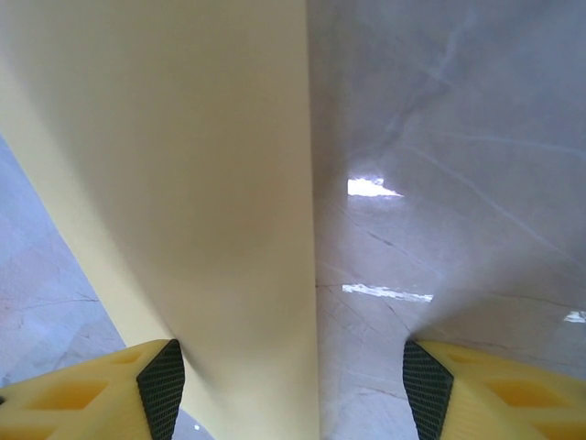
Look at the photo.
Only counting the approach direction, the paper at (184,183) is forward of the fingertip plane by 0.008 m.
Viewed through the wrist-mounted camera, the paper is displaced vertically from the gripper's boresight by 0.045 m up.
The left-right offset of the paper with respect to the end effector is 0.025 m to the left.
